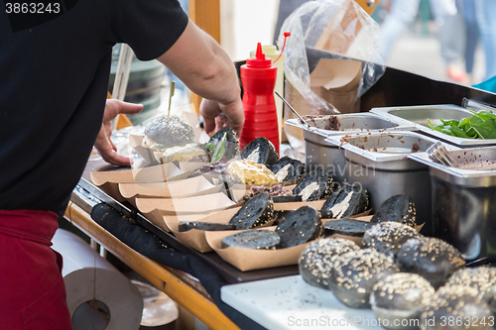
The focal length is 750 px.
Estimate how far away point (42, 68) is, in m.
1.11
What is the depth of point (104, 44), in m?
1.15
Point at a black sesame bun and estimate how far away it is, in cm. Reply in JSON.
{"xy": [456, 310], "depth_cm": 88.4}
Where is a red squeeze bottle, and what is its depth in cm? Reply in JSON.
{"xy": [259, 100], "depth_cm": 150.2}
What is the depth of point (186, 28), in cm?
118.9
